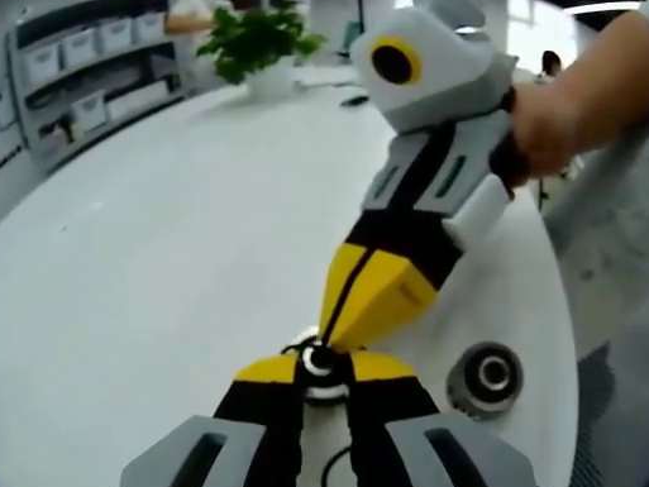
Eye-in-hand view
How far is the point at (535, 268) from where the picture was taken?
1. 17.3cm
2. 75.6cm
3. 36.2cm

1

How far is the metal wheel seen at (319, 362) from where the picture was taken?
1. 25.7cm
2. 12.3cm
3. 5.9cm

2

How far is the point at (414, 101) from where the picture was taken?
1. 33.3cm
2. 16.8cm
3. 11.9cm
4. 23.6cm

3

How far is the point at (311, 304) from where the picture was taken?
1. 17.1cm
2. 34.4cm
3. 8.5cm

1

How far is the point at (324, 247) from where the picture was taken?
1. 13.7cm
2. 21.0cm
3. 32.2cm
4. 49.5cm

2

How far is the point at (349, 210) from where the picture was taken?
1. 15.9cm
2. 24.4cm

2

